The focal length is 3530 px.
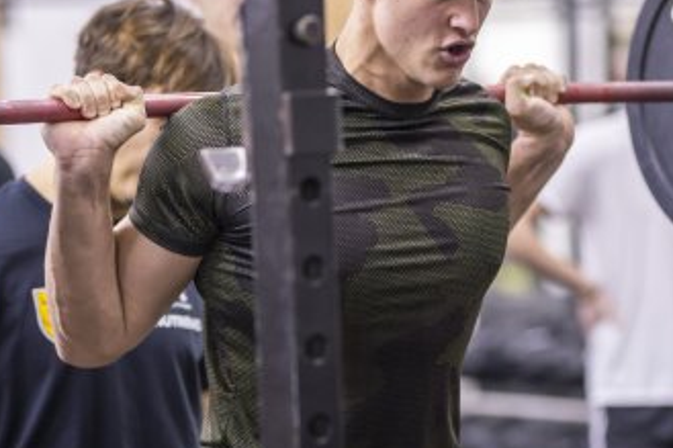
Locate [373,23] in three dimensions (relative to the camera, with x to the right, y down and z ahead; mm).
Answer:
(36, -194, 3417)

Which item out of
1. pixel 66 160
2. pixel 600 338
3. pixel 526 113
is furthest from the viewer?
pixel 600 338

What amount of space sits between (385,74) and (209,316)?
29 centimetres

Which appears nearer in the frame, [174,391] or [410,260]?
[410,260]

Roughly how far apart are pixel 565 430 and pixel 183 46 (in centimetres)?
883

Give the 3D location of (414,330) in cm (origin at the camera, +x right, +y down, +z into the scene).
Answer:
(8, 10, 341)

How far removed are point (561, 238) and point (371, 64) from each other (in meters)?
11.3

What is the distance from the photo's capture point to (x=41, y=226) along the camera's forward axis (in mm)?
4226

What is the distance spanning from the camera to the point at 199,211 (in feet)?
11.0

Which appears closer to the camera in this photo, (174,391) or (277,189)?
(277,189)

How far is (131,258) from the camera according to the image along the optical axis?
11.3 ft

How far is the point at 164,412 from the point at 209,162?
153cm

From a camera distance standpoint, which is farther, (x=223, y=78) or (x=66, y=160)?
(x=223, y=78)

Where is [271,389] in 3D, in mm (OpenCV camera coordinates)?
(-52, 131, 2798)

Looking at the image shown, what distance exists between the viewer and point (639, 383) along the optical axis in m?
7.76

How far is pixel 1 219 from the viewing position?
167 inches

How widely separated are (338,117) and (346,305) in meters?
0.55

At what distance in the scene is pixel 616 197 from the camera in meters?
7.81

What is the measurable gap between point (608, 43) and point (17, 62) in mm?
7021

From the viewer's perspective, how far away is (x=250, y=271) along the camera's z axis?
10.9 feet

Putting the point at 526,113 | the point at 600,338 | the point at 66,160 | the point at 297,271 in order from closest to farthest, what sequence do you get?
the point at 297,271 < the point at 66,160 < the point at 526,113 < the point at 600,338

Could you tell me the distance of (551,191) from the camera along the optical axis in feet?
25.3

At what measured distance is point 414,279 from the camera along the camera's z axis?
3395mm
